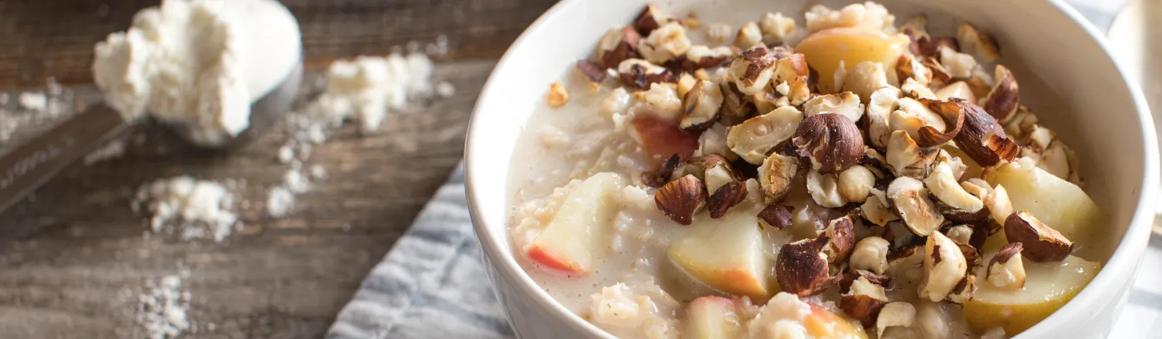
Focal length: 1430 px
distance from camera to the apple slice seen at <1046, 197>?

29.7 cm

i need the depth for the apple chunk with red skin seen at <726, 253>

29.4 cm

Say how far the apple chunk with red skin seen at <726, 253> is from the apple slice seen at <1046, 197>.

6.8 cm

